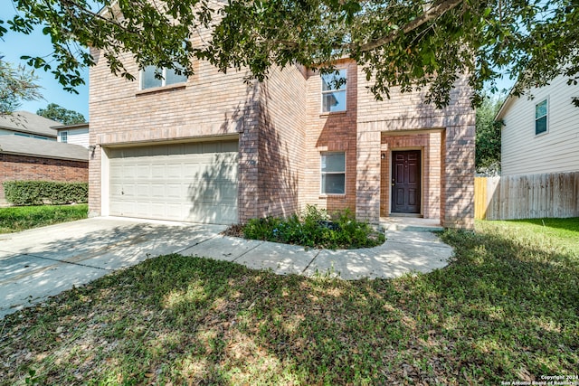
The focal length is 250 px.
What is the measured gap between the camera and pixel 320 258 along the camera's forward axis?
4.43 m

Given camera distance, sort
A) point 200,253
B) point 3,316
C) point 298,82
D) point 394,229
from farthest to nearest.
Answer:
point 298,82, point 394,229, point 200,253, point 3,316

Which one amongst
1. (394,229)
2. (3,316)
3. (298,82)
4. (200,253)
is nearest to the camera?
(3,316)

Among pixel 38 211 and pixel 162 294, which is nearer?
pixel 162 294

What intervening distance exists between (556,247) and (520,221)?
4637 millimetres

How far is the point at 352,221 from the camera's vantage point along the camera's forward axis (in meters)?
5.80

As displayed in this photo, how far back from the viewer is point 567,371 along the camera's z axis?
187cm

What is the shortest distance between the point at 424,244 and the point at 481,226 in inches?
142

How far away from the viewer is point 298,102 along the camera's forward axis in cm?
865

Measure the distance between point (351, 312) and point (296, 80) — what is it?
7768mm

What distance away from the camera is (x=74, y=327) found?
2.43 meters

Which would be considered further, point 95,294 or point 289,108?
point 289,108

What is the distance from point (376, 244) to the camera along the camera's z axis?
17.3ft

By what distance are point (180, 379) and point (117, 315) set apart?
128cm

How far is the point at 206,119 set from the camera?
22.3 ft

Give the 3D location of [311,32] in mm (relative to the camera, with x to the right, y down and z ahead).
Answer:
(335, -2432, 3789)

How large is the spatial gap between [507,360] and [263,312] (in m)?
2.10

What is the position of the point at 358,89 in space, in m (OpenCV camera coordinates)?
(2.03, -3.05, 7.36)

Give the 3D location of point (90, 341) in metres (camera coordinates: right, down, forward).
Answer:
(-1.77, 1.32, 2.24)

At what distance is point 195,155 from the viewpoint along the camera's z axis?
7.27 metres

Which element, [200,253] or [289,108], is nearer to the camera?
[200,253]

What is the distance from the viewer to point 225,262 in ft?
13.6

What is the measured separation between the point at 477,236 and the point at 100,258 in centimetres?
786
